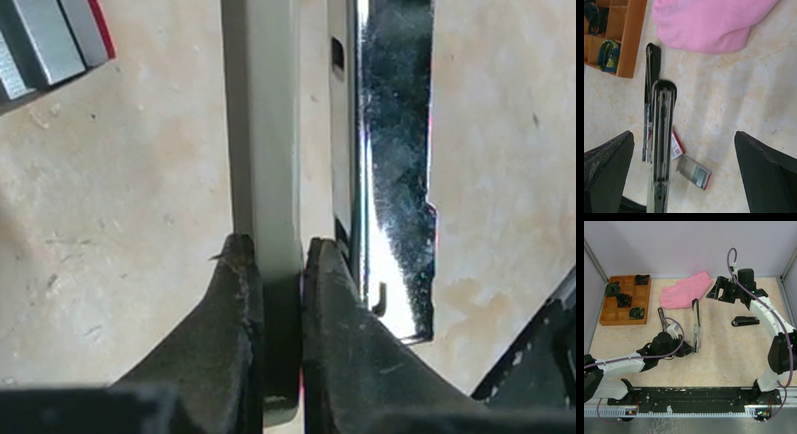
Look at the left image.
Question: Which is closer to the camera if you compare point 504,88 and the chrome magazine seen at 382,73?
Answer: the chrome magazine seen at 382,73

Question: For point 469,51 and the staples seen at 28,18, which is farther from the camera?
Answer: point 469,51

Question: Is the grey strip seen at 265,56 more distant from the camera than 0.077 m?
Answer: yep

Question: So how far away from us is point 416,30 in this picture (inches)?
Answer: 4.7 in

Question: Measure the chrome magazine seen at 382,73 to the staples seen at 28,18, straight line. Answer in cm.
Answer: 11.6 cm

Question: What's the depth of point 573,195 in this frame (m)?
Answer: 0.410 m

